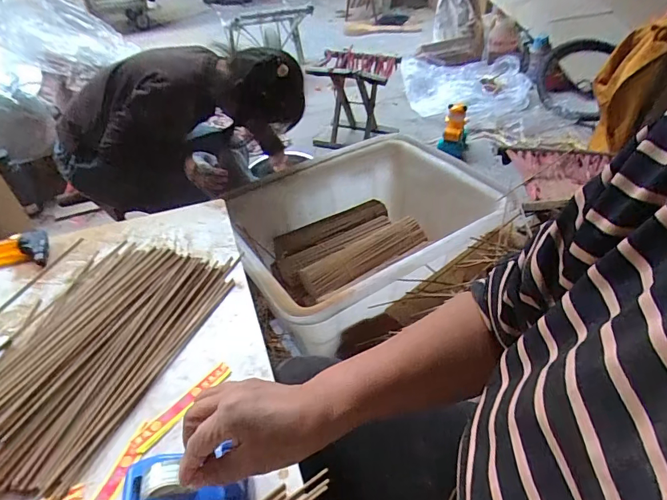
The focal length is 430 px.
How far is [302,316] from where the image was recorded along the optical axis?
27.54 inches

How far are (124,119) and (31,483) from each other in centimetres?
74.0

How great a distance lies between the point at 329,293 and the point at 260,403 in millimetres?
593

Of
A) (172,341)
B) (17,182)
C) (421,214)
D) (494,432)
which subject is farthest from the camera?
(17,182)

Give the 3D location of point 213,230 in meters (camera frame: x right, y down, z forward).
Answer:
(-0.193, -0.032, 0.693)

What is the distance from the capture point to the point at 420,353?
0.355 metres

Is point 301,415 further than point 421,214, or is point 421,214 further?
point 421,214

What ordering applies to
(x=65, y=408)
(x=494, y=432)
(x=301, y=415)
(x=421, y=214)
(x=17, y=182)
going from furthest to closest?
1. (x=17, y=182)
2. (x=421, y=214)
3. (x=65, y=408)
4. (x=301, y=415)
5. (x=494, y=432)

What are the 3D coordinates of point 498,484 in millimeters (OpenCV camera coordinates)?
(85, 120, 222)

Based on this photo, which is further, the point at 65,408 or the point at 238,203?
the point at 238,203

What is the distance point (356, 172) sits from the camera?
1.093 meters

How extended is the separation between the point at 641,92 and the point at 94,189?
1566 mm

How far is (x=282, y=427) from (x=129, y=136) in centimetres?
80.7

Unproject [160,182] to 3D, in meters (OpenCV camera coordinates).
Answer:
(-0.393, -0.154, 0.984)

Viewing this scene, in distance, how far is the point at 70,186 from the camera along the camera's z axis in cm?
104.6

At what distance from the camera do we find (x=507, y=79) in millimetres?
2000

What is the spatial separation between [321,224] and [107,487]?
752 millimetres

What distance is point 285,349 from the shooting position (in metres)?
1.019

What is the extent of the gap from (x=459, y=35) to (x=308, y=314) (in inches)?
94.11

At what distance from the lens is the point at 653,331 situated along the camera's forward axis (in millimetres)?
178

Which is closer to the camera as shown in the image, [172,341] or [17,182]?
[172,341]

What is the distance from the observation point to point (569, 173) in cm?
100.9

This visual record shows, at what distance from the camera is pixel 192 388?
0.475m
